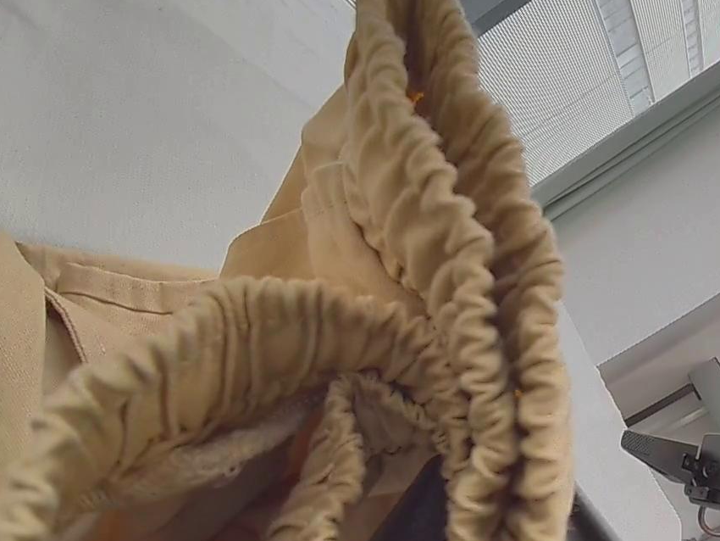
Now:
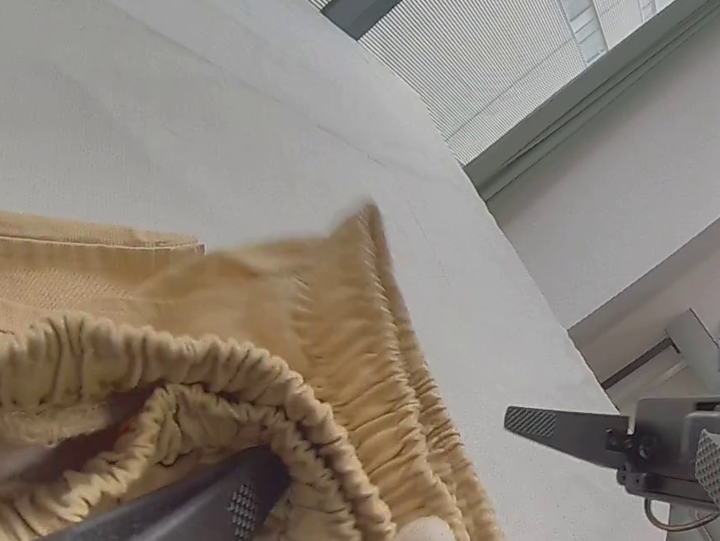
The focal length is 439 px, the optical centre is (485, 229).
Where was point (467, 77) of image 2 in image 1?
[521, 118]
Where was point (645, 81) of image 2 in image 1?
[690, 133]
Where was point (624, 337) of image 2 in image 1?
[649, 379]
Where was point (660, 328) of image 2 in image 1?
[684, 373]
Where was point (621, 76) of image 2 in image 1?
[667, 127]
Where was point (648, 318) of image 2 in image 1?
[674, 362]
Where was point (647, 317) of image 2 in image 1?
[673, 361]
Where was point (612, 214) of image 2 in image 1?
[649, 259]
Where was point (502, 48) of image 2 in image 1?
[557, 94]
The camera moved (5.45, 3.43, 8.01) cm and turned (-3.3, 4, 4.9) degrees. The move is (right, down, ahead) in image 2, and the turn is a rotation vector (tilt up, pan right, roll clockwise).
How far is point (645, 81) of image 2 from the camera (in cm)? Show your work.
Match in image 1: (690, 133)
Lens distortion: too large to triangulate
Estimated depth ≈ 190.8 cm
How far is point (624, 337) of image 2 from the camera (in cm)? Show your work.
Match in image 1: (649, 379)
Lens distortion: too large to triangulate
Estimated depth ≈ 239.6 cm
